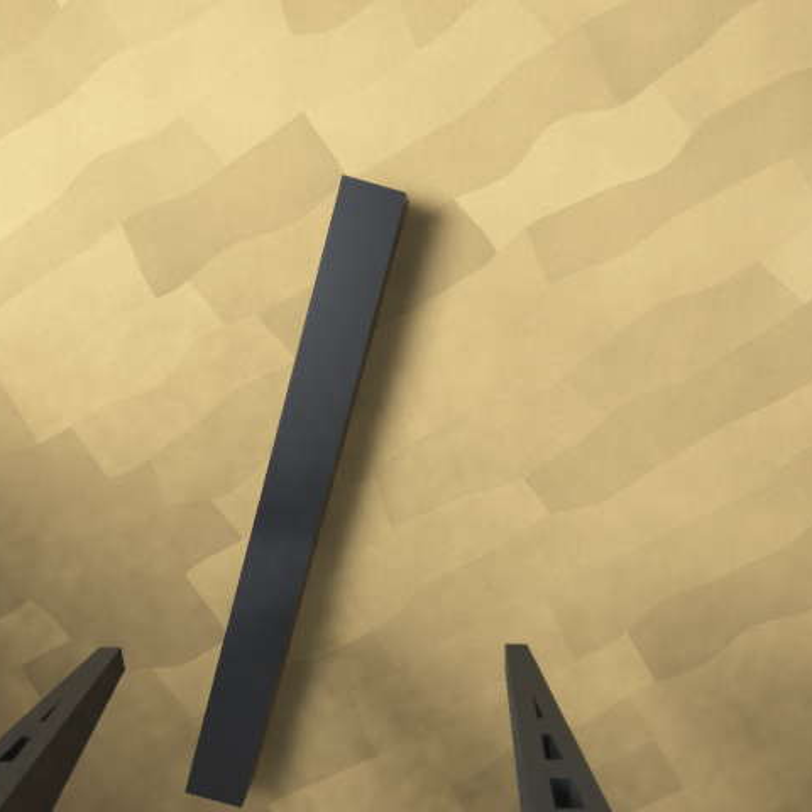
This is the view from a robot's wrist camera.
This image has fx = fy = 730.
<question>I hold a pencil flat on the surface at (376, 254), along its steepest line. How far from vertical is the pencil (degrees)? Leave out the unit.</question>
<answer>90</answer>
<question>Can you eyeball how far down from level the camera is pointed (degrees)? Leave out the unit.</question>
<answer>82</answer>
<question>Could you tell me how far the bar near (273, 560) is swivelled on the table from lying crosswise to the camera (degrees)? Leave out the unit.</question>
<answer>75</answer>
